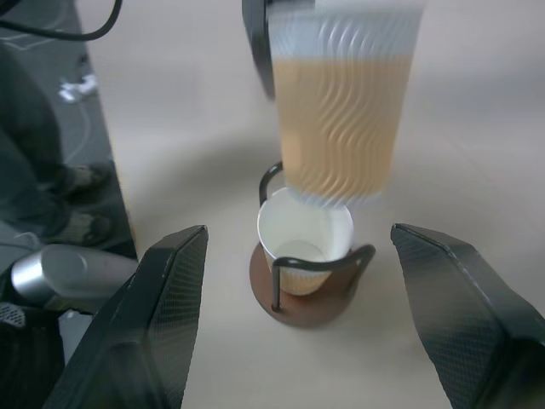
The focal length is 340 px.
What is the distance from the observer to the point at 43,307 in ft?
1.27

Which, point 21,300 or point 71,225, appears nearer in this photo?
point 21,300

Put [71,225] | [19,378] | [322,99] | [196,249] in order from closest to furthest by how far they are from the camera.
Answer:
[196,249]
[322,99]
[19,378]
[71,225]

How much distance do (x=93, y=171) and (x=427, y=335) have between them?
4.079ft

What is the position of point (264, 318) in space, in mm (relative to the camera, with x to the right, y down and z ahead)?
(-4, 103, 304)

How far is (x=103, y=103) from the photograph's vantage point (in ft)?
1.49

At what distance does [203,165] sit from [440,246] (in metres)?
0.35

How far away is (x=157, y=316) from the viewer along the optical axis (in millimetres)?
62

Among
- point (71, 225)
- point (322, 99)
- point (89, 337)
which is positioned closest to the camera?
point (89, 337)

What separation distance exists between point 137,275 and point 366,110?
106 millimetres

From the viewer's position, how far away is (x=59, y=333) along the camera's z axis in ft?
1.22

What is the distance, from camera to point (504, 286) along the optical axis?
0.07m

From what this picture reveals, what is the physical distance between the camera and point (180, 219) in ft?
1.19

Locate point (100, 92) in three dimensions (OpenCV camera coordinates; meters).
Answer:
(-0.233, -0.155, 0.463)

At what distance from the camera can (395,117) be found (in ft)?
0.47

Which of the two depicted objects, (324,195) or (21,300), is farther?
(21,300)

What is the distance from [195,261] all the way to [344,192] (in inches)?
3.42

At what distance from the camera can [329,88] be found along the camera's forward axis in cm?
13.0

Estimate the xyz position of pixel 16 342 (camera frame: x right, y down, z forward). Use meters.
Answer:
(-0.239, 0.131, 0.316)

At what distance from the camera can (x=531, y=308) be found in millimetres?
61

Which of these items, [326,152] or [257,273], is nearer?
[326,152]

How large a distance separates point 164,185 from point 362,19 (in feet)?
1.03

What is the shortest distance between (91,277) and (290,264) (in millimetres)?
338
